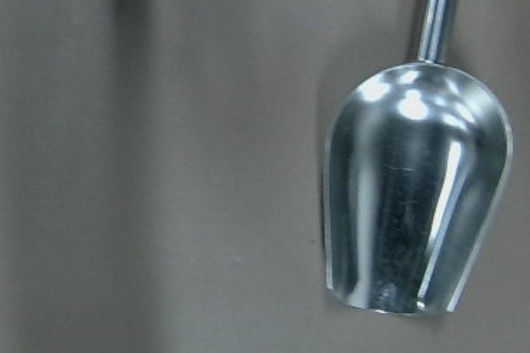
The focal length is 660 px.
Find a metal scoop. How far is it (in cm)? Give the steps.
Pixel: (415, 191)
Edge pixels: (365, 79), (511, 135)
Apparent size = √((511 − 365)² + (135 − 79)²) = 156 px
Real size ≈ 8.4 cm
Distance from the camera = focal length × real size / apparent size = 660 × 8.4 / 156 = 35.5 cm
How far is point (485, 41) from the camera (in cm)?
39.8
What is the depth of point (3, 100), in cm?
40.4
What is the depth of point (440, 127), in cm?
36.6
